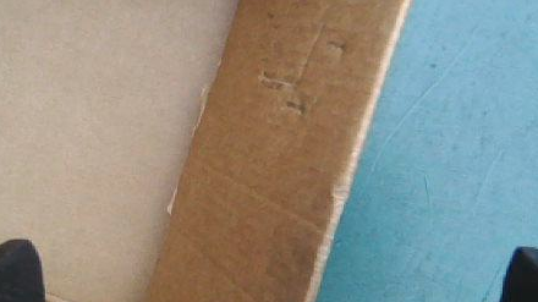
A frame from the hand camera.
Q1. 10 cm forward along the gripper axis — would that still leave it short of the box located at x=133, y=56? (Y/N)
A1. Y

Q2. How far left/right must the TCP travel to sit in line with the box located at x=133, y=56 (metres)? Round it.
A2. 0.06 m to the left

